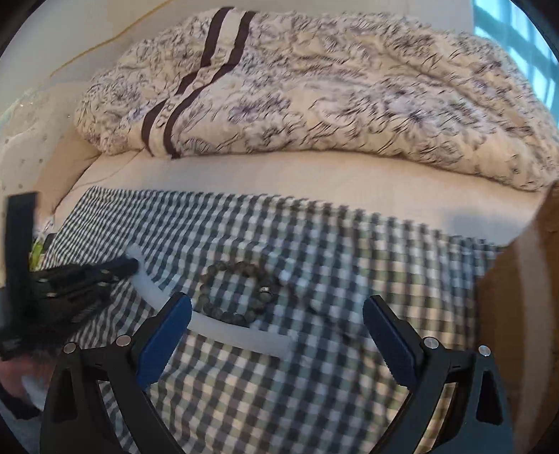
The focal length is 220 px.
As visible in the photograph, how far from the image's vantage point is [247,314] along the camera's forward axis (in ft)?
0.635

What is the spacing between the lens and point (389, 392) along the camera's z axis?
0.121 metres

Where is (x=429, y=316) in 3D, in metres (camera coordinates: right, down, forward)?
(0.129, 0.076, 0.146)

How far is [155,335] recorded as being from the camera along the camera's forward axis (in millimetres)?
71

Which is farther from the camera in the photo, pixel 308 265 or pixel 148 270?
pixel 148 270

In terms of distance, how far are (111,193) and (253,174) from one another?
32.9 cm

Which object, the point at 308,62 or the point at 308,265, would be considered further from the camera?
the point at 308,62

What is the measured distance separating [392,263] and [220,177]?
273 mm

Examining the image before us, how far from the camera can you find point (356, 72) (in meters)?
0.353

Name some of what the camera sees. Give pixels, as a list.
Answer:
- brown cardboard box (521, 297)
- bracelet (239, 293)

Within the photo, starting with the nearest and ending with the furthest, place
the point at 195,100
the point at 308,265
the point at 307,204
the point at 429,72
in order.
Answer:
the point at 308,265, the point at 307,204, the point at 429,72, the point at 195,100

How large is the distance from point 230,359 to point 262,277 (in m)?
0.086

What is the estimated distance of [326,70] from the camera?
38.0cm

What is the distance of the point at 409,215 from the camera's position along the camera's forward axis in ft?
0.743

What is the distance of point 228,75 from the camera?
0.458 m

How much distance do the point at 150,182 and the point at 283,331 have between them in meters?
0.378

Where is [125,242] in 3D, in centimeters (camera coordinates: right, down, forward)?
(-23.9, 2.2, 28.2)

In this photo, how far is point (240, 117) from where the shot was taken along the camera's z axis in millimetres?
328
